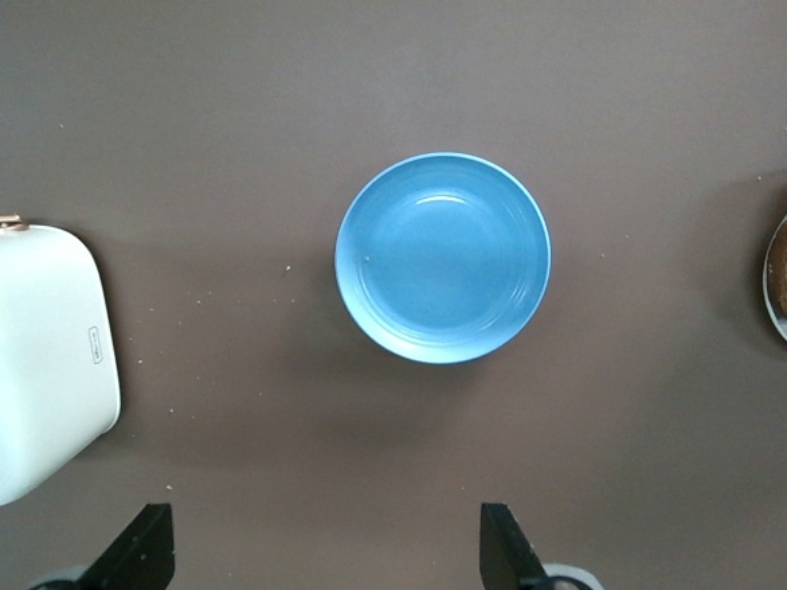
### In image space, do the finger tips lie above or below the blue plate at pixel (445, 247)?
below

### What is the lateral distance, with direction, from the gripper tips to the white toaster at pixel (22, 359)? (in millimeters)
left 267 millimeters

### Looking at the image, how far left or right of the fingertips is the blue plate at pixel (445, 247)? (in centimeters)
right 8.9 centimeters

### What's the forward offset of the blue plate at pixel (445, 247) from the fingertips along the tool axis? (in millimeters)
343 millimeters

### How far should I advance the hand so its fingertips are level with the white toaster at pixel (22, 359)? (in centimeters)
25.7 centimeters

